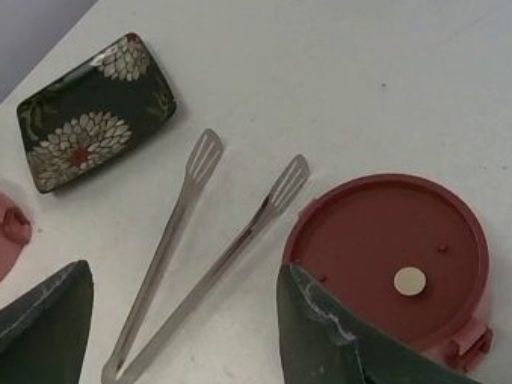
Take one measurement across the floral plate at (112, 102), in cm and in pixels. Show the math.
Physical span ≈ 19.6 cm
Opposite edges: (27, 156), (160, 70)
Span in the image = √((160 − 27)² + (156 − 70)²) = 158 px
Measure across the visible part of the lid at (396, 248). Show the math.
Physical span ≈ 14.0 cm
Opposite edges: (324, 195), (476, 307)
Span in the image = √((476 − 324)² + (307 − 195)²) = 189 px
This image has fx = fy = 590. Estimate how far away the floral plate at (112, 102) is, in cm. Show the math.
Distance from the camera = focal length × physical span / span in the image = 590 × 19.6 / 158 = 73.2 cm
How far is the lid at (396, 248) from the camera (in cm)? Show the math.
Distance from the camera = focal length × physical span / span in the image = 590 × 14.0 / 189 = 43.7 cm
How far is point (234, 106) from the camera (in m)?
0.67
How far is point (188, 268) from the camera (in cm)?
57.3
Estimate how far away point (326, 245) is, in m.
0.45
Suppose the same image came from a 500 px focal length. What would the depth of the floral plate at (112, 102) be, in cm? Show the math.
Distance from the camera = focal length × physical span / span in the image = 500 × 19.6 / 158 = 62.0 cm
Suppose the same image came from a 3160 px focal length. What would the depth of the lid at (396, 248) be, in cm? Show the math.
Distance from the camera = focal length × physical span / span in the image = 3160 × 14.0 / 189 = 234.1 cm
